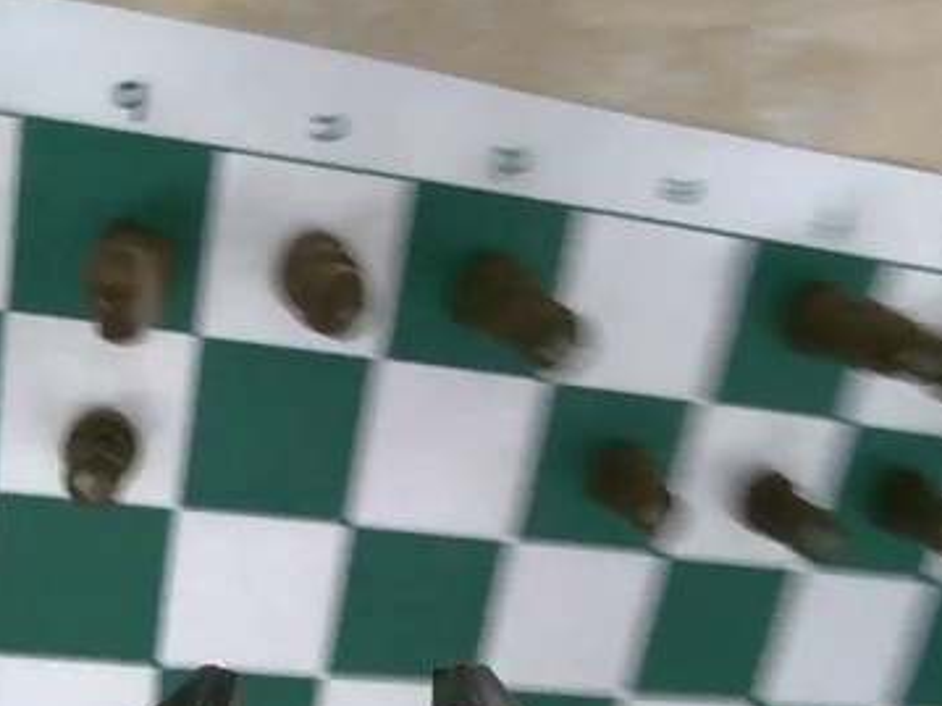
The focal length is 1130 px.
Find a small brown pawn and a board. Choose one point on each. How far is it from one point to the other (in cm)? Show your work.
Small brown pawn: at (103, 439), depth ≈ 22.4 cm
Board: at (358, 536), depth ≈ 24.7 cm
Gap in the image plane ≈ 5.3 cm
Depth gap = 24.7 − 22.4 = 2.3 cm
Straight-line distance = √(gap in the image plane² + depth gap²) = √(5.3² + 2.3²) = 5.8 cm
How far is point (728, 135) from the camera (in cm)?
23.2
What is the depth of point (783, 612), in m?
0.274
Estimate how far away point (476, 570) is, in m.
0.255
